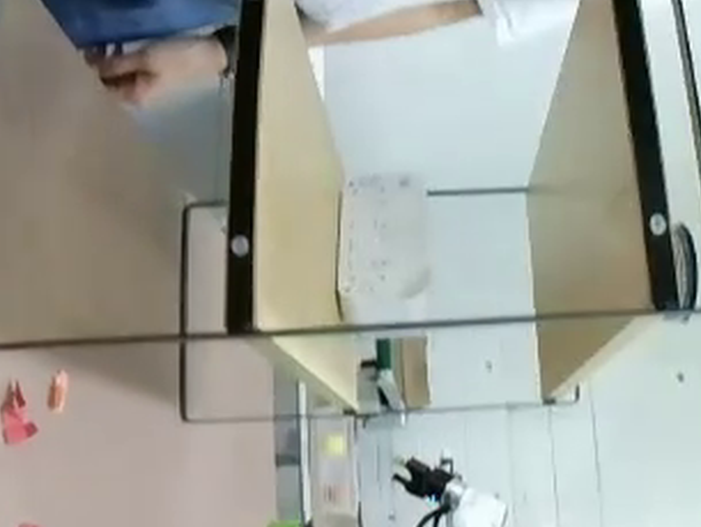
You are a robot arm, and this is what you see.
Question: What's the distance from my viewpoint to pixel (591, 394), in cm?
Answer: 368.5cm

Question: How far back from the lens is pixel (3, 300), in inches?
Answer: 17.1in

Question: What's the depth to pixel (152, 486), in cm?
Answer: 65.0cm

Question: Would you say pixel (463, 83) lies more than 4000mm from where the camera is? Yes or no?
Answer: No

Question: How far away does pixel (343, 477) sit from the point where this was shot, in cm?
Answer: 222.3cm

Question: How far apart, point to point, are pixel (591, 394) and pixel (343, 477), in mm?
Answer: 1849mm

